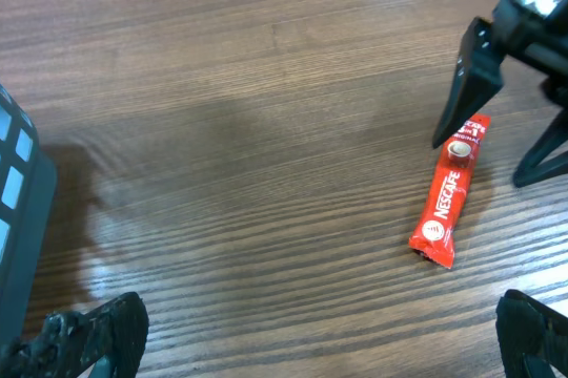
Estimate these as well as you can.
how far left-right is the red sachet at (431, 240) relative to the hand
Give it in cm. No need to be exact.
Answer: Right: 8 centimetres.
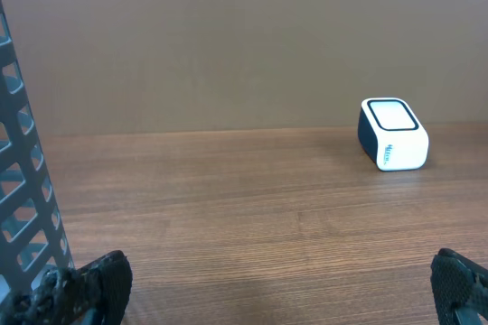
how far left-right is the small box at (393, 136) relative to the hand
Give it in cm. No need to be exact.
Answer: Right: 17 centimetres.
